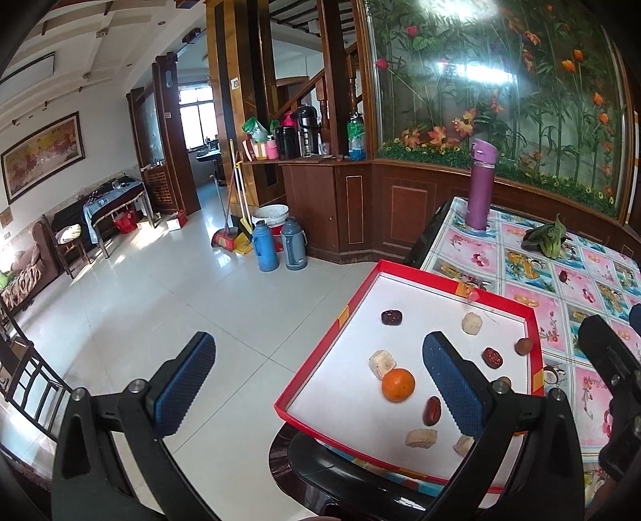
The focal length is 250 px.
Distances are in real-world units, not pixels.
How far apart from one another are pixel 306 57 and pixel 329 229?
4.59 metres

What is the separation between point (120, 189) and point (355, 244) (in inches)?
126.05

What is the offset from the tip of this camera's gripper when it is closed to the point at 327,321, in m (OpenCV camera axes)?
(0.052, 0.279, 1.196)

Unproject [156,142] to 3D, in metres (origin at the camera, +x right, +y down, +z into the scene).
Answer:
(-2.553, -1.929, 2.939)

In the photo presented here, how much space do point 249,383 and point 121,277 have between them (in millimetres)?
1917

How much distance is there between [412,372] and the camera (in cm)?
23.3

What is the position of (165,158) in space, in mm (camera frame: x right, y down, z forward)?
(-2145, -1479, 2749)

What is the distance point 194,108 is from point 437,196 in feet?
16.59

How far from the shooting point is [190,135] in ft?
13.11

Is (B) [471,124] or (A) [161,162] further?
(A) [161,162]

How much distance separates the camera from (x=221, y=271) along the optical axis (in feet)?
6.02

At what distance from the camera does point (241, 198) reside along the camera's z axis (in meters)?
2.00

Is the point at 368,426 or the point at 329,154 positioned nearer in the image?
the point at 368,426

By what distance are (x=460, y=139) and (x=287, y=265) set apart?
1.42 m

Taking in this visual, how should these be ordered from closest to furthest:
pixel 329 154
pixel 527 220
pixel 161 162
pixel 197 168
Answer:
pixel 527 220
pixel 329 154
pixel 161 162
pixel 197 168

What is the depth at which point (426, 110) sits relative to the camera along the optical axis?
3.636 feet

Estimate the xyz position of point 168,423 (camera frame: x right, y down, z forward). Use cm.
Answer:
(-5.0, 5.3, 5.8)

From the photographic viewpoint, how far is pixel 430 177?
124.0 centimetres

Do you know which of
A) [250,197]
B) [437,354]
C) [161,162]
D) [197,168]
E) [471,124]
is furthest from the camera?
[197,168]

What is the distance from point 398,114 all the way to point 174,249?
235.1cm

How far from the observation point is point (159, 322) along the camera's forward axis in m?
1.37

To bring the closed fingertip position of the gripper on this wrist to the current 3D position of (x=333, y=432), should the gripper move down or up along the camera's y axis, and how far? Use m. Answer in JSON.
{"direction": "down", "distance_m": 0.119}

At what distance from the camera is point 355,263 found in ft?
5.76

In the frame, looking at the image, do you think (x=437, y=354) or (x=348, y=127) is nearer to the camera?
(x=437, y=354)

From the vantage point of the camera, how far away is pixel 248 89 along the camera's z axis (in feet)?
5.07

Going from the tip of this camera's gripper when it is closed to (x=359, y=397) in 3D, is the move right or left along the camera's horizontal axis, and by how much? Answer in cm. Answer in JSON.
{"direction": "right", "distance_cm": 4.1}

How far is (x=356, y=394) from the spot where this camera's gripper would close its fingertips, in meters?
0.14
